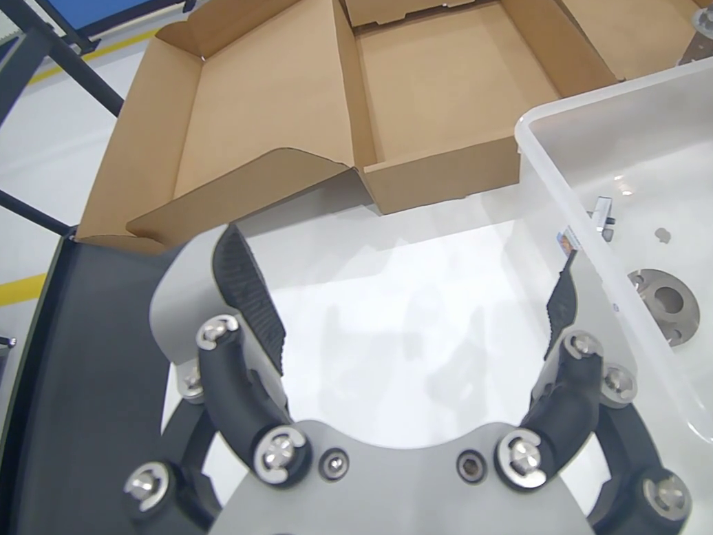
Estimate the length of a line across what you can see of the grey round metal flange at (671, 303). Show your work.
True size ~ 5.0 cm
Edge pixels: (651, 269), (691, 337)
Size in the image = sqrt((691 - 651)**2 + (337 - 269)**2) = 79 px
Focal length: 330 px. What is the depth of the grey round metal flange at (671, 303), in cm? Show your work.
Depth = focal length * true size / size in the image = 330 * 5.0 / 79 = 20.9 cm
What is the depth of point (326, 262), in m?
0.29
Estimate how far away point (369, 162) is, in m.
0.29
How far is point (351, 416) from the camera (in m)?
0.23
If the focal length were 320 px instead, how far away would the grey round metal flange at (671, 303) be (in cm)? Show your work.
Depth = focal length * true size / size in the image = 320 * 5.0 / 79 = 20.3 cm
